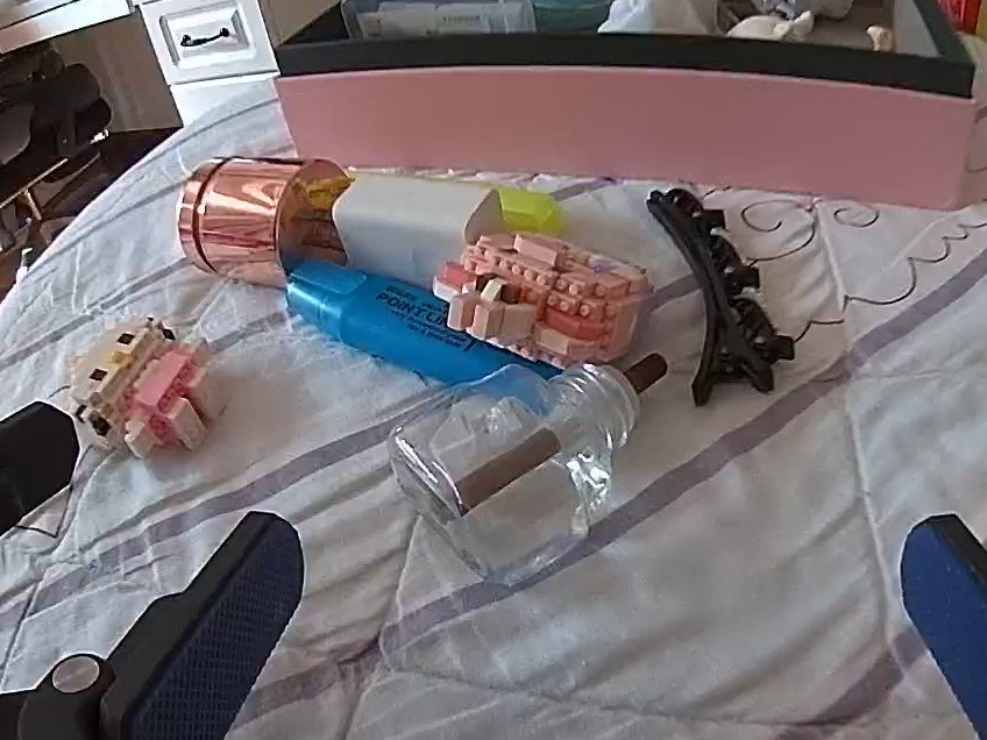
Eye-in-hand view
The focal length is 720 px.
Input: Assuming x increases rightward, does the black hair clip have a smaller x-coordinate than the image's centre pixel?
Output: no
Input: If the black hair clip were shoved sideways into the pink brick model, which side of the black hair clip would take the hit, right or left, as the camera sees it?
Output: left
